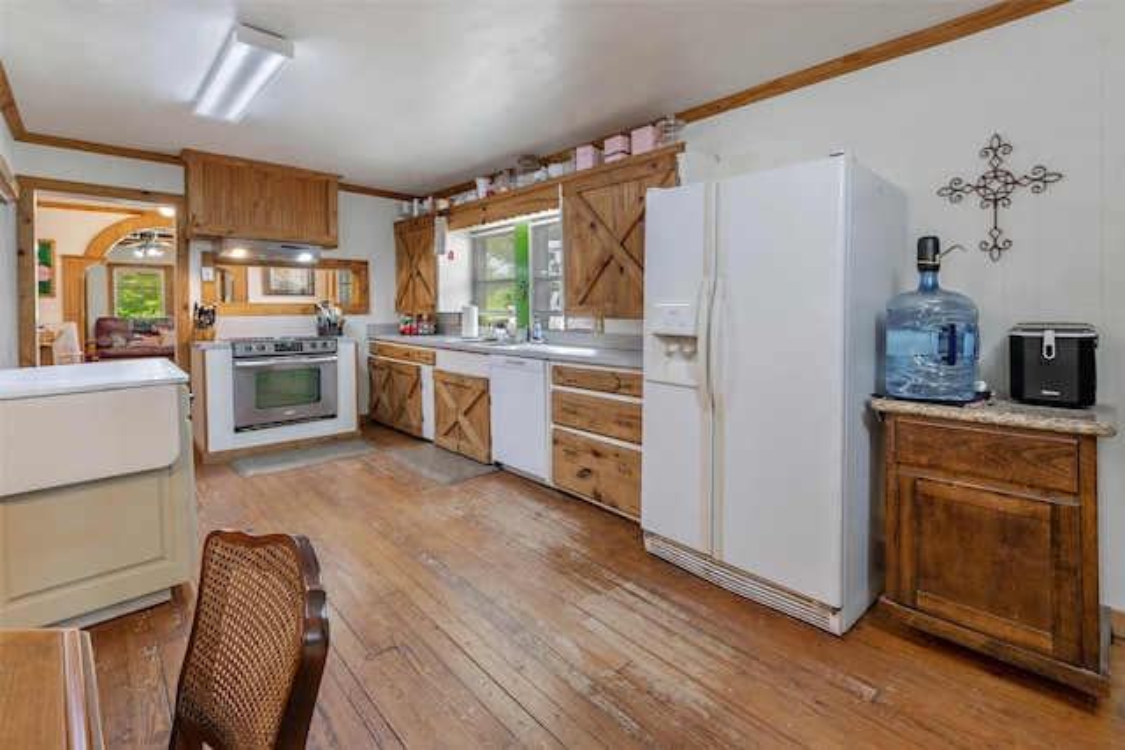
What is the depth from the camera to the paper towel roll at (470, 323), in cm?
541.4
